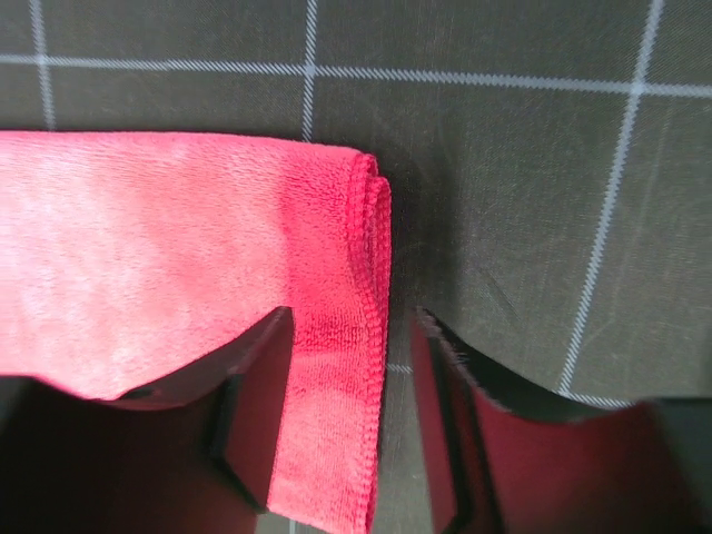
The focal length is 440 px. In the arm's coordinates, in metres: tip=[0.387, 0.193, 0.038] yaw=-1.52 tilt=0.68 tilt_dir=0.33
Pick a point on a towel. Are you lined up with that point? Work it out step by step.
Towel: pixel (149, 245)
Going straight down, the gripper lands at: (353, 313)
Error right in the image ~ -0.077 m
Error up in the image ~ 0.022 m
Image right, in the arm's axes = (cos(yaw), sin(yaw)) = (cos(-1.52), sin(-1.52)) = (0.051, -0.999)
Image up, in the arm's axes = (-sin(yaw), cos(yaw)) = (0.999, 0.051)
Move = error right * image right + error up * image up = -0.077 * (0.051, -0.999) + 0.022 * (0.999, 0.051) = (0.018, 0.078) m
Goal = tip + move = (0.387, 0.193) + (0.018, 0.078) = (0.405, 0.271) m
Distance to move = sqrt(0.018**2 + 0.078**2) = 0.080 m
Lined up (within 0.02 m)? 0.080 >= 0.02, so no
